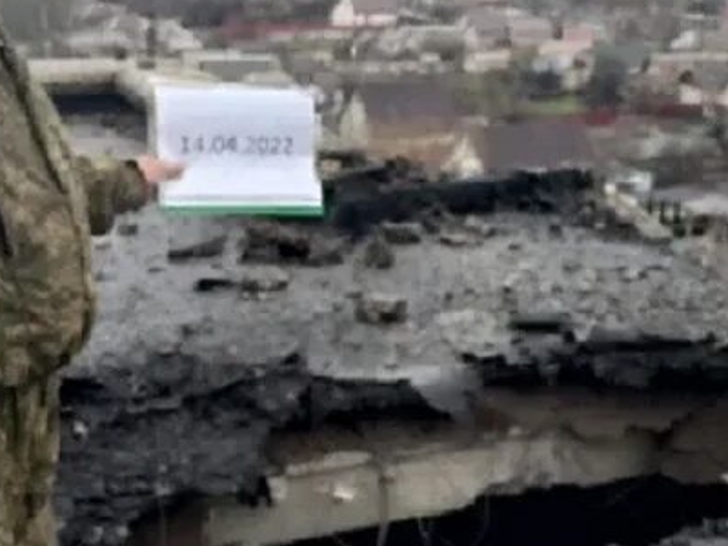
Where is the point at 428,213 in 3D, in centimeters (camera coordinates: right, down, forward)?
(27, -24, 683)

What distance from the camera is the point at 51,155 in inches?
97.0

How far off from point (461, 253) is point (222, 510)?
2.06m

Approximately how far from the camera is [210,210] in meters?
3.28

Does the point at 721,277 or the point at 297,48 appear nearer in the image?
the point at 721,277

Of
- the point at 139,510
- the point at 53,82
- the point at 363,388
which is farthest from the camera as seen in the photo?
the point at 53,82

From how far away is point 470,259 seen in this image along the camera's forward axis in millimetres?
6172

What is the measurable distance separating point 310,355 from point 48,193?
269cm

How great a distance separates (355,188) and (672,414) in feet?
7.05

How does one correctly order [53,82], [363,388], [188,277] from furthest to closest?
1. [53,82]
2. [188,277]
3. [363,388]

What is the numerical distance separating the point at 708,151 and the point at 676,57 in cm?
1916

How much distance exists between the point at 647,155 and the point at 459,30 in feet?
86.7

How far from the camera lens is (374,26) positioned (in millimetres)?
73485

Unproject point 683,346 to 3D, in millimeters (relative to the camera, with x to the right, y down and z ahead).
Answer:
(1008, 234, 5249)

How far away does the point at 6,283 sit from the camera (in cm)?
240

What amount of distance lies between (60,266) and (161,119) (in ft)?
2.86

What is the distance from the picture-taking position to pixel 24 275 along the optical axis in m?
2.41

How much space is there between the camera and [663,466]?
5.35 meters

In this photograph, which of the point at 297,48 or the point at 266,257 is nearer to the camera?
the point at 266,257

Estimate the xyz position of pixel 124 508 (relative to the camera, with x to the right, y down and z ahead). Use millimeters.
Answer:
(-598, 589, 4082)

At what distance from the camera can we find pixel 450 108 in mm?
53589

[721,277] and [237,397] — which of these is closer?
[237,397]

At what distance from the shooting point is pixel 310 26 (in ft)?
236
